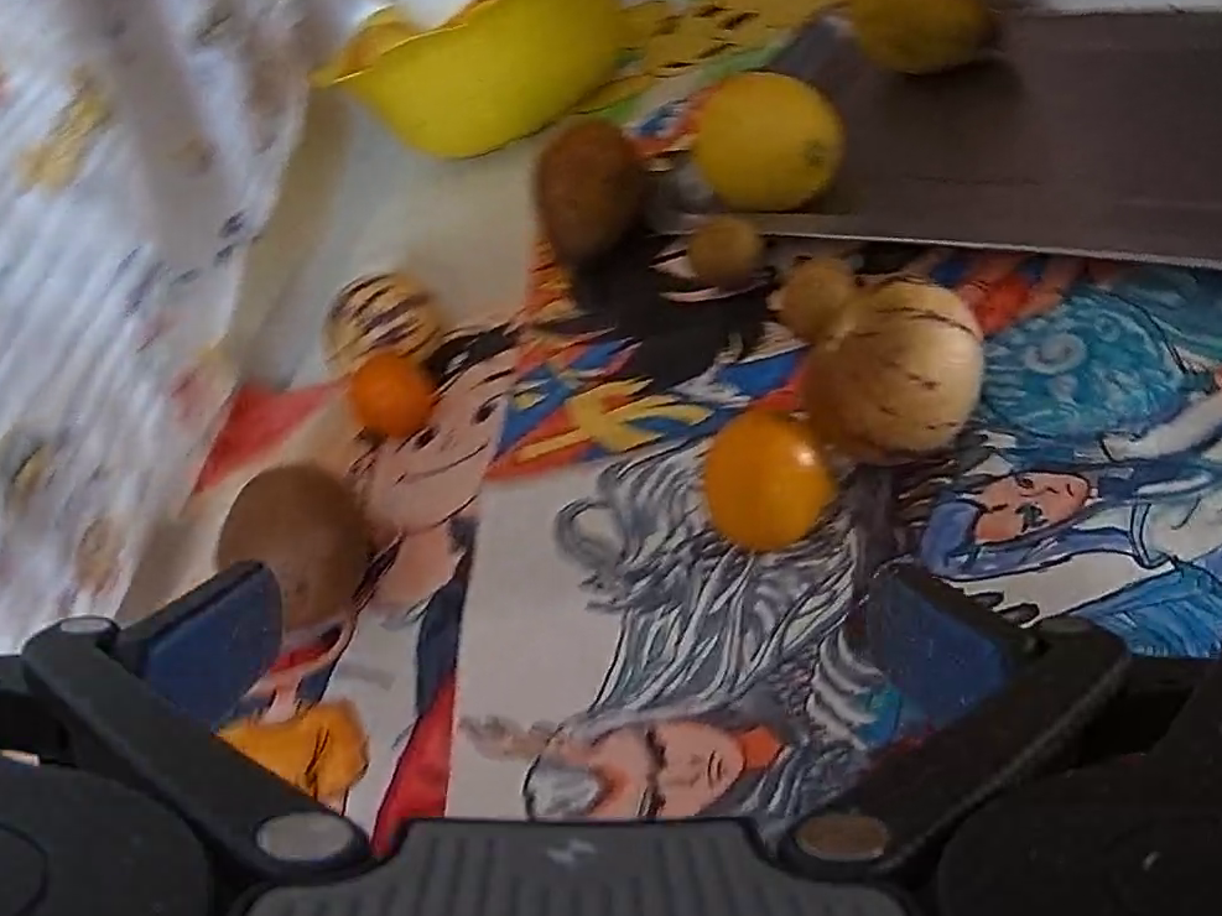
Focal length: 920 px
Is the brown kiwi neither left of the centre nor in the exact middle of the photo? no
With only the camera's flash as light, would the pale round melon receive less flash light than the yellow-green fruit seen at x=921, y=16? no
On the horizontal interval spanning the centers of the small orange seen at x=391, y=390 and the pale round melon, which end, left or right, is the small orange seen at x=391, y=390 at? left
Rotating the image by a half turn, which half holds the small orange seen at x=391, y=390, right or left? right
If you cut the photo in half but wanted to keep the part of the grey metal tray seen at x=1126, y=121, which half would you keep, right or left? right
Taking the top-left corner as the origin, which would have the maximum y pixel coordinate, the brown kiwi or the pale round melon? the brown kiwi
